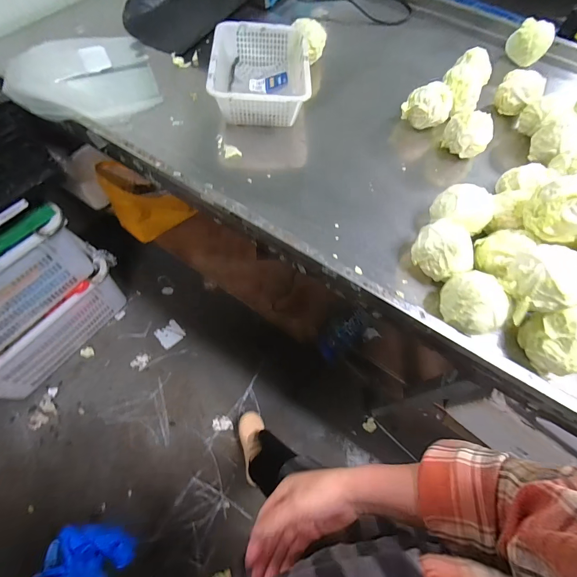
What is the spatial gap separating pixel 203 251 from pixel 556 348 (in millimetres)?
893

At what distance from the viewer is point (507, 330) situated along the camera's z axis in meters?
0.564

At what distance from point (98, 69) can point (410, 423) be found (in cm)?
147.5

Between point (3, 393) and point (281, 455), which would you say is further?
point (3, 393)

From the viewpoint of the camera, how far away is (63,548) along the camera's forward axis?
17.15 inches

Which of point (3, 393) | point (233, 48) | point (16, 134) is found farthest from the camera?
point (3, 393)

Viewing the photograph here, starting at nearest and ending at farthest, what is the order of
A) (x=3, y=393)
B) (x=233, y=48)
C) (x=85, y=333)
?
(x=233, y=48) < (x=3, y=393) < (x=85, y=333)

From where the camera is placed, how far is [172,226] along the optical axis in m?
1.033

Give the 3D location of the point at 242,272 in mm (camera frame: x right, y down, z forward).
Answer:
(-142, -50, 971)

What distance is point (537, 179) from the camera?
0.622 metres

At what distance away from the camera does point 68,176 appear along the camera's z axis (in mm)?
951

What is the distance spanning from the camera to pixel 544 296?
45.6 centimetres

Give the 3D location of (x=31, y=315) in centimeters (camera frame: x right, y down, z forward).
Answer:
(-81.2, 8.7, 100.3)

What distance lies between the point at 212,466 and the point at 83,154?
105.4 cm

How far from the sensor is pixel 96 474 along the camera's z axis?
3.542 ft

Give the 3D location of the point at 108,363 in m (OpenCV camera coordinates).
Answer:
(-0.709, 0.294, 1.251)

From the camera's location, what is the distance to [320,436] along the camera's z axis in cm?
115.8

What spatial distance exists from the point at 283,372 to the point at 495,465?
1.018 metres

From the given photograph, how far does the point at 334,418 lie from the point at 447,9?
1.420 metres

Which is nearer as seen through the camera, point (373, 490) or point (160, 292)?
point (373, 490)

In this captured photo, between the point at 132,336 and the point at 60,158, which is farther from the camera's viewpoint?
the point at 132,336

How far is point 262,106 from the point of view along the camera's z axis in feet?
2.356

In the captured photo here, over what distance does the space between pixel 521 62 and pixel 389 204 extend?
65.2cm
